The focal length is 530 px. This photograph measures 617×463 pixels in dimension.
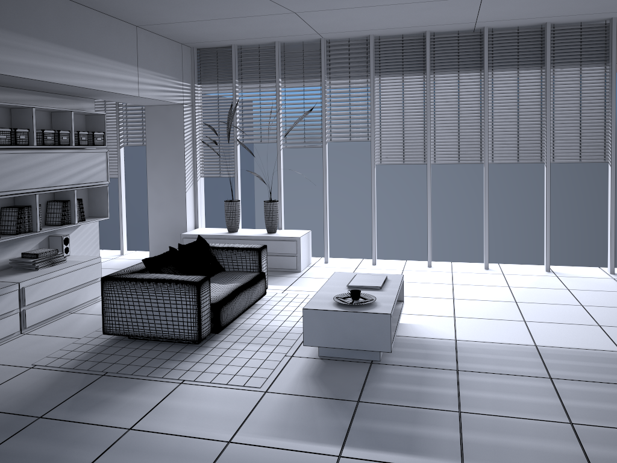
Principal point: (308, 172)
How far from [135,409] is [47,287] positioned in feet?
7.15

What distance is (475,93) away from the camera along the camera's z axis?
22.4 ft

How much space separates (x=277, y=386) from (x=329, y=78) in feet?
15.3

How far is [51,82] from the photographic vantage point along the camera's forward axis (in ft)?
16.2

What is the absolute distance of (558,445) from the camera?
9.06 feet

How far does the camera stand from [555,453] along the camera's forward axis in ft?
8.84

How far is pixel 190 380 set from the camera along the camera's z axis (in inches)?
143

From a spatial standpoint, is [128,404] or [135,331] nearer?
[128,404]

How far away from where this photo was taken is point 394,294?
168 inches

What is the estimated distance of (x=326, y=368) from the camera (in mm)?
3783

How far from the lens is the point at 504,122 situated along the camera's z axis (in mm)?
6727

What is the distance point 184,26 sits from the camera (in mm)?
6369

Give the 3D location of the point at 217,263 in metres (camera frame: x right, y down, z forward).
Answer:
(-0.94, 0.93, 5.45)

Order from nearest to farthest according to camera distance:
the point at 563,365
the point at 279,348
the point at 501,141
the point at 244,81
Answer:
the point at 563,365
the point at 279,348
the point at 501,141
the point at 244,81

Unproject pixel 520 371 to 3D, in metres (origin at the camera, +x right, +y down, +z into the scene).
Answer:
(1.47, 1.38, 3.69)

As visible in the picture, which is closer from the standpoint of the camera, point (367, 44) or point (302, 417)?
point (302, 417)

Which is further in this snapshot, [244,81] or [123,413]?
[244,81]

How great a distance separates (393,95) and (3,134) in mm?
4565

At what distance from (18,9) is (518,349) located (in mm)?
4958

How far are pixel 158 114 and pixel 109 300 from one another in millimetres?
3723

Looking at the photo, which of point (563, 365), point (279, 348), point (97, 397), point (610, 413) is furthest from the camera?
point (279, 348)

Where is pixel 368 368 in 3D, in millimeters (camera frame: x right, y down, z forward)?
(427, 1393, 3784)

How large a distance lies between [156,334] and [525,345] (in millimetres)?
2916
